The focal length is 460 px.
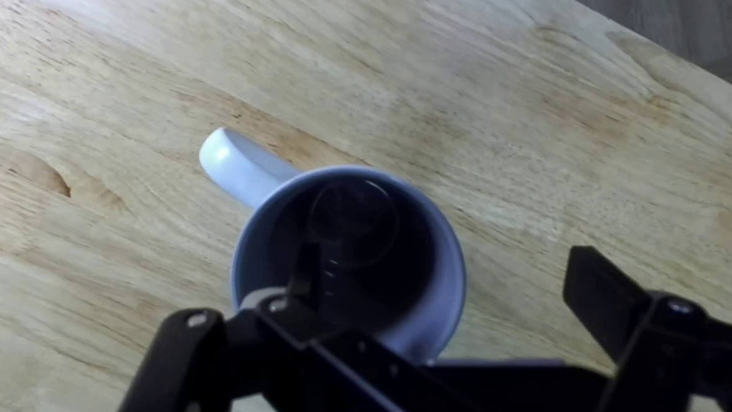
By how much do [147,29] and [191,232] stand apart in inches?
4.90

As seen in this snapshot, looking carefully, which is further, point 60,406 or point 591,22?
point 60,406

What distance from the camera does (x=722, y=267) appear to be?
11.69 inches

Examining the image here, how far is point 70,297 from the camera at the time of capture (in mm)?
296

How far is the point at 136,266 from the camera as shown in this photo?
0.293m

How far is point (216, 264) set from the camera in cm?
29.3

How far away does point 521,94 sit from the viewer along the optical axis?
0.911 feet

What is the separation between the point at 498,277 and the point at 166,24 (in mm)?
257

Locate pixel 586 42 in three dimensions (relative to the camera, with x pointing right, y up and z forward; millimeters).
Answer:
(130, 97, 273)

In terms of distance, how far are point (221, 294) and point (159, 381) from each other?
0.218 meters

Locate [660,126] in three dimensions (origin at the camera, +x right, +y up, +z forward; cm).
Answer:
(18.0, 4.9, 28.2)

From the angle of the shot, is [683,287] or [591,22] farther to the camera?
[683,287]

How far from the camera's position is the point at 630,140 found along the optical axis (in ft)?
0.928

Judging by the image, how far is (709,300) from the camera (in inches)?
11.84

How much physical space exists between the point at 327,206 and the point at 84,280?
166 mm

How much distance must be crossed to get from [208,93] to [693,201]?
308 mm

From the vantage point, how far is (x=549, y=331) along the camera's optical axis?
303 millimetres

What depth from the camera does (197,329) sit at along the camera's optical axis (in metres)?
0.102

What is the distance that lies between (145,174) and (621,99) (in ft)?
0.970

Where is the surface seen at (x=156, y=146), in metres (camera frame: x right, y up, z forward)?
(-0.129, 0.037, 0.280)
